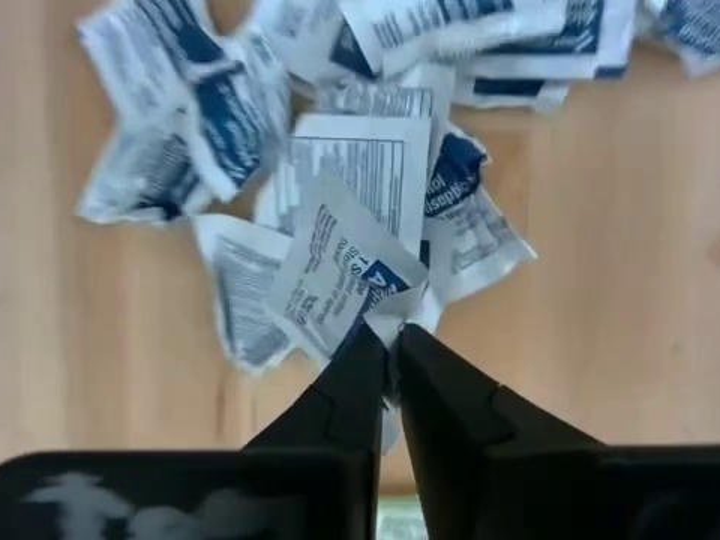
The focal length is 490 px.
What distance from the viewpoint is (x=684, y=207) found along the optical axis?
0.450ft

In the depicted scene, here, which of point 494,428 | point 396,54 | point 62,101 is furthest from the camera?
point 62,101

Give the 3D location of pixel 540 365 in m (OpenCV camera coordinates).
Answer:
(0.054, 0.029, 0.148)

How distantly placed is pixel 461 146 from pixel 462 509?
0.316 ft

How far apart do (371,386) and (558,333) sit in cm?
9.1

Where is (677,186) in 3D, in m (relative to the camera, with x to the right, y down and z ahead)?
(0.088, -0.023, 0.137)

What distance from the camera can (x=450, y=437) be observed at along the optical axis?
0.070 m

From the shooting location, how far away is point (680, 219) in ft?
0.451

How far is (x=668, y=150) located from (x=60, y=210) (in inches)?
7.72

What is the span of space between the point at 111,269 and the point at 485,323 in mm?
128

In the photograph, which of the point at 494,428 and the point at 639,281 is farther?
the point at 639,281

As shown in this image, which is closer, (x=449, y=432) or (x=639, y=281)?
(x=449, y=432)

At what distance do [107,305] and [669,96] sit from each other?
189 millimetres

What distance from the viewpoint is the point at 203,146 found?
0.146m

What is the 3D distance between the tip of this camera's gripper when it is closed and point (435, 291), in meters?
0.040

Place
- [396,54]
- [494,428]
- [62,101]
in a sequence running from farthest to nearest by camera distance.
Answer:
[62,101], [396,54], [494,428]

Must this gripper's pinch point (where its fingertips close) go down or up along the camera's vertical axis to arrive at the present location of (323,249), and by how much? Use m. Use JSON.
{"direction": "up", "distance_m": 0.024}

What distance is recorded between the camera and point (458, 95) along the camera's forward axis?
0.470 ft

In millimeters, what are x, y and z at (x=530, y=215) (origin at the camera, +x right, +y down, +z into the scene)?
(50, -16, 145)

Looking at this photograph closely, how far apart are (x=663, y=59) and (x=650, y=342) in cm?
7.9

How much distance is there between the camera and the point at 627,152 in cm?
13.8

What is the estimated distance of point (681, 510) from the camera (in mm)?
38

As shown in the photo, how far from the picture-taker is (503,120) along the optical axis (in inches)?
5.64

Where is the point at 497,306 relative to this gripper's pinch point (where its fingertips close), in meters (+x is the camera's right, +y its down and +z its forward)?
(0.033, -0.008, 0.039)

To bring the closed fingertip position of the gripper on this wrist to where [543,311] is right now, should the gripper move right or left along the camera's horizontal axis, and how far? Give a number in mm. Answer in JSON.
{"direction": "right", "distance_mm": 46}

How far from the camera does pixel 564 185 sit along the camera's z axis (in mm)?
142

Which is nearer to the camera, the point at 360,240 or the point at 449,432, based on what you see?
the point at 449,432
